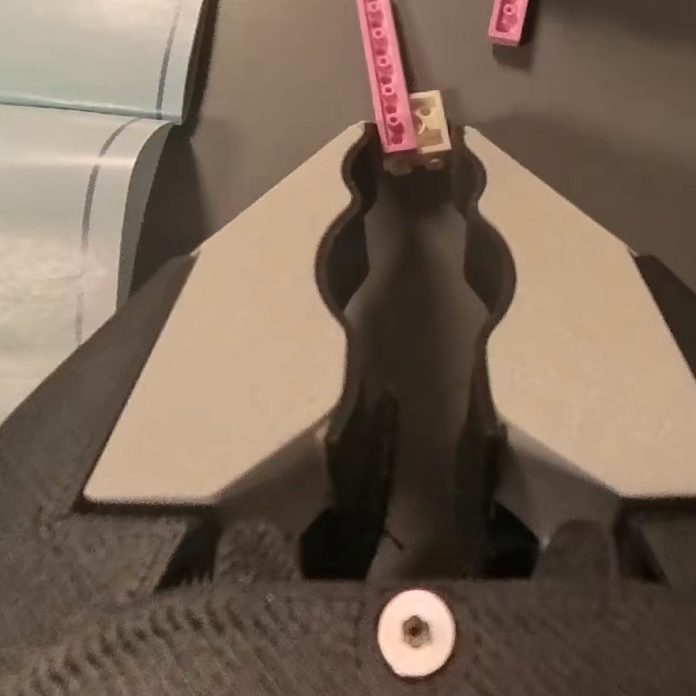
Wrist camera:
dist the long pink plate at pixel (384, 65) to the small cream brick at pixel (433, 118)? Measure in centimeters. Return JSON. -> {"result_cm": 1.7}
Is the surface at (384, 222) nearer the camera than the surface at (316, 196) is? Return JSON. -> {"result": false}
The long pink plate at pixel (384, 65) — depth? Measure in centimeters. Return JSON. -> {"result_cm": 13.8}
Check which of the surface at (613, 376) and the small cream brick at pixel (433, 118) is farther from the camera. Return JSON. -> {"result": "small cream brick at pixel (433, 118)"}
Find the distance between the surface at (681, 430) and the camera. Measure in centimeters. Return JSON. -> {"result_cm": 7.0}
Using depth, how far is the surface at (214, 359) from the surface at (87, 607)? Measure in centimeters. Return JSON. -> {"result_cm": 2.8}
How far does the surface at (214, 359) lie from the point of view of this shot? Measure in centimeters. Return JSON. -> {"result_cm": 8.3}
